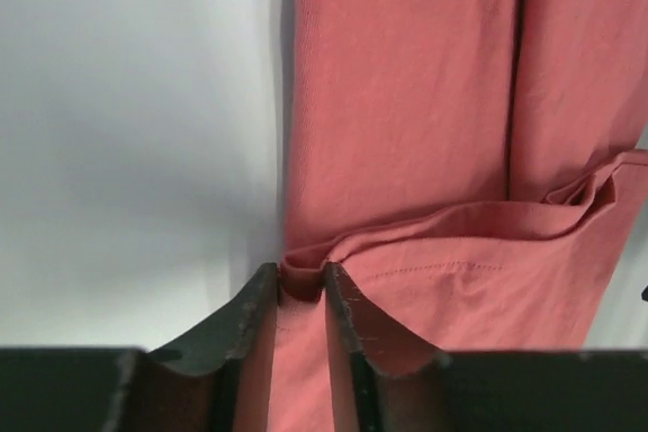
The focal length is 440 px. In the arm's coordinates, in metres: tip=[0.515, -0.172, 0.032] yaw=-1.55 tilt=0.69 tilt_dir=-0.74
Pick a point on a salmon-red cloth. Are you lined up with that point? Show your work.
Salmon-red cloth: pixel (476, 95)
Where the gripper would land, going straight down: (278, 252)
Offset right in the picture: about 0.088 m
Offset up in the picture: about 0.049 m
Picture right, in the arm's axes = (cos(yaw), sin(yaw)) = (cos(-1.55), sin(-1.55)) = (0.021, -1.000)
Picture up, in the arm's axes = (-sin(yaw), cos(yaw)) = (1.000, 0.021)
Move = offset right * picture right + offset up * picture up = 0.088 * (0.021, -1.000) + 0.049 * (1.000, 0.021) = (0.051, -0.087) m
Goal = tip + move = (0.515, -0.172) + (0.051, -0.087) = (0.566, -0.259) m
Length of the move = sqrt(0.051^2 + (-0.087)^2) = 0.101 m
Lined up (within 0.02 m)? 0.101 >= 0.02, so no
